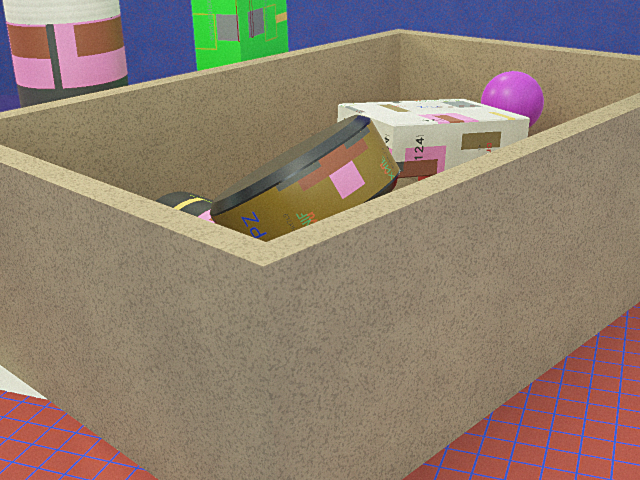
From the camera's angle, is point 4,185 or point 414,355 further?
point 4,185

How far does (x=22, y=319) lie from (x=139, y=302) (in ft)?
0.375

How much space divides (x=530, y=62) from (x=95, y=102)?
0.296m

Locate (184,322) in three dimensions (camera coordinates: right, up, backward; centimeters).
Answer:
(-4.9, -3.0, -30.8)

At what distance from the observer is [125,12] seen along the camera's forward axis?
386.9 centimetres

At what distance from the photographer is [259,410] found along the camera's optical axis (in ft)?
0.952

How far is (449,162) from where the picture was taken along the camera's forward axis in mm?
456

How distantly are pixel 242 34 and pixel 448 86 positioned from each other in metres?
0.159

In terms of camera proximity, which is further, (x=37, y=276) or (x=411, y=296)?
(x=37, y=276)

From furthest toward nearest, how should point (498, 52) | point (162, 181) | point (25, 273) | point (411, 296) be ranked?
1. point (498, 52)
2. point (162, 181)
3. point (25, 273)
4. point (411, 296)

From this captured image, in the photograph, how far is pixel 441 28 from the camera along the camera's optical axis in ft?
12.168

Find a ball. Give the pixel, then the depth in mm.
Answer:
(515,95), 540 mm

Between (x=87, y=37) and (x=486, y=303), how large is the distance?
341mm

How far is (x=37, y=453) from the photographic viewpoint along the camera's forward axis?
38.0 centimetres

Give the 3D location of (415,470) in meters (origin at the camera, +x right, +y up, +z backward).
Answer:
(0.040, -0.097, -0.361)

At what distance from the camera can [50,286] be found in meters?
0.379

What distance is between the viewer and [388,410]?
33.5cm

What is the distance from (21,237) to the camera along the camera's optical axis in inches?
15.16
